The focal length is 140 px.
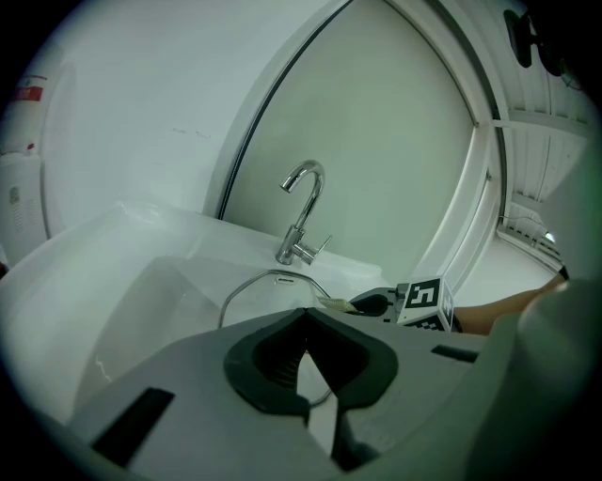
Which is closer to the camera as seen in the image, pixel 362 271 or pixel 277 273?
pixel 277 273

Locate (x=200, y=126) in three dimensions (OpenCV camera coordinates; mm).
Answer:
(-245, -275, 245)

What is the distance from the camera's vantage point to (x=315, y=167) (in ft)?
0.811

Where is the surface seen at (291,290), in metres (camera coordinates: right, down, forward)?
(-0.030, 0.141, 0.376)

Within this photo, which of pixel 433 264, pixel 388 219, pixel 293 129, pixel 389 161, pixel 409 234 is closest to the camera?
pixel 293 129

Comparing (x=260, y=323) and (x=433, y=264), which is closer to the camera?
(x=260, y=323)

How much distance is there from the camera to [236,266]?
1.012 feet

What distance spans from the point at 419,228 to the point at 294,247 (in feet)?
3.171

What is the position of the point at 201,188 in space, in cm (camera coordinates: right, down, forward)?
(-25.7, -13.2, 30.8)

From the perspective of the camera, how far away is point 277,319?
0.085 m

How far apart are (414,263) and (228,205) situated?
4.415 ft

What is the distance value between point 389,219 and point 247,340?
85.1 cm

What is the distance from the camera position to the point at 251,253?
14.47 inches

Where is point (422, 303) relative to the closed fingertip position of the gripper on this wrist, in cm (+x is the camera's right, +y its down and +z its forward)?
(16.3, 3.8, 4.6)

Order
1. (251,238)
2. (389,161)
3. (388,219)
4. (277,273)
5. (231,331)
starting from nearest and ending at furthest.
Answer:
(231,331) → (277,273) → (251,238) → (389,161) → (388,219)

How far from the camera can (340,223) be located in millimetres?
640

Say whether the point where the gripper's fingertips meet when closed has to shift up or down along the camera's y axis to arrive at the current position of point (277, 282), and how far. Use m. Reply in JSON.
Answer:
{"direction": "down", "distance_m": 0.057}

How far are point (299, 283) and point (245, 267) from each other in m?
0.152

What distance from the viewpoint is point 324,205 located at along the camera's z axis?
1.919 ft

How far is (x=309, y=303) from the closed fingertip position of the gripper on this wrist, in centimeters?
32.8

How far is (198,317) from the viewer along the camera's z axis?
25.7 cm

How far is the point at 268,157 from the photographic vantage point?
17.79 inches

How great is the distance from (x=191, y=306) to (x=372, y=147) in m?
0.847

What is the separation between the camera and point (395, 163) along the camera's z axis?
58.9 cm

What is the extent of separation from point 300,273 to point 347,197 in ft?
1.331

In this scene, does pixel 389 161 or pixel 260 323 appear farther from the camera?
pixel 389 161

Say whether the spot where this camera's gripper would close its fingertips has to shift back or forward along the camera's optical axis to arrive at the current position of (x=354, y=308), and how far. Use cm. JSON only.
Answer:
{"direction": "forward", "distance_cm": 16.1}
